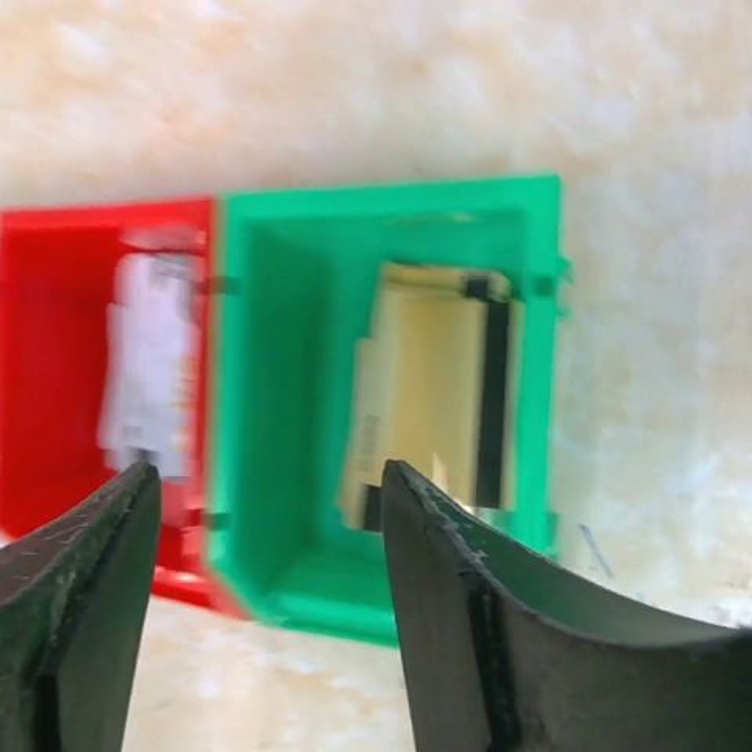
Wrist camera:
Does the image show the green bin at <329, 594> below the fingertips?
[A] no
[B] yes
B
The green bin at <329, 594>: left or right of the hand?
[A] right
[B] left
A
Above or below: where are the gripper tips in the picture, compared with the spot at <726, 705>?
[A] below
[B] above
B
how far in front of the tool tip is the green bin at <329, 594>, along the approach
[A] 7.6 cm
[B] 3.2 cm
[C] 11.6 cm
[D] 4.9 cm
B
